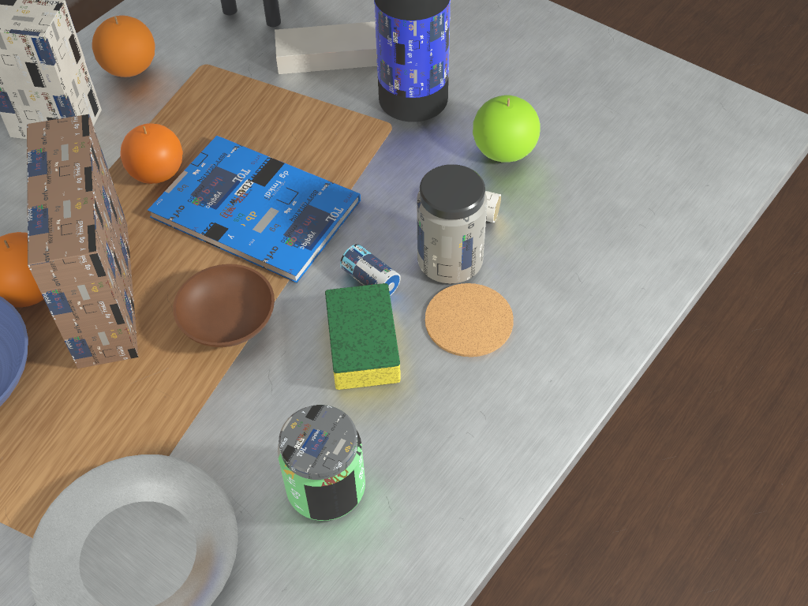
How far away does the sponge located at (362, 336) sit from the point where this was shot? Roughly is fine. Tell me briefly. Depth: 107 cm.
Report the depth value at the bowl located at (223, 305). Roughly is fine. Tell me briefly. Somewhere near 113 cm.
Tell me how far into the scene the jar located at (451, 223) sits, measured from the camera. Roughly is fine. Tell me briefly. Looks like 107 cm.
i need the depth for pixel (783, 172)
Roughly is fine. Tell me briefly. I'd say 124 cm.
What's the camera's distance to the box located at (80, 241)? Roughly is fine. Tell me briefly. It's 97 cm away.
Which is at less depth: pixel (220, 441) or pixel (503, 147)? Tell me briefly. Pixel (220, 441).
What's the depth to pixel (643, 111)? Roughly is fine. Tell me briefly. Roughly 131 cm from the viewpoint.
In this picture, how far from the camera is pixel (14, 346)? Roughly is fine. Tell me briefly. That's 109 cm.
